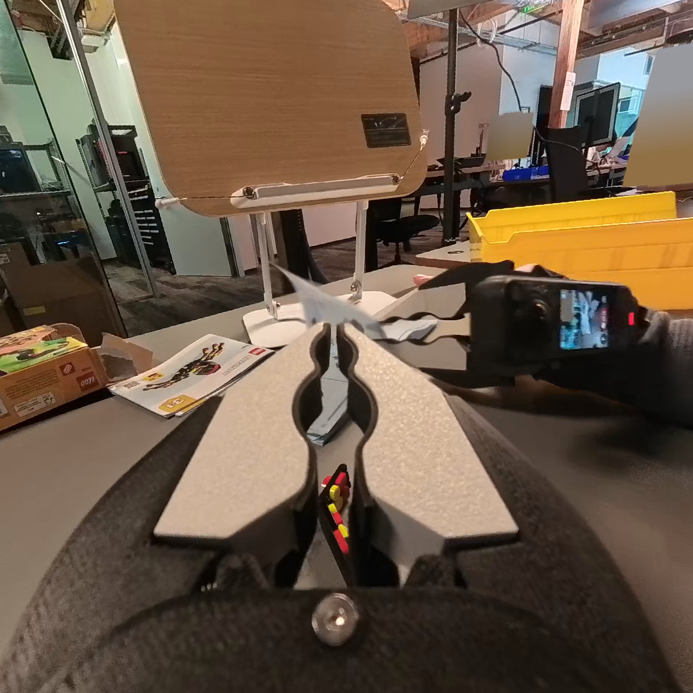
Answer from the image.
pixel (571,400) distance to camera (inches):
11
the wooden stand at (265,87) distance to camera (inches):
17
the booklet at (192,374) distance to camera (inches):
15
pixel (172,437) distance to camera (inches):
3
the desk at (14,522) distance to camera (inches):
8
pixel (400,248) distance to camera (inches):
139
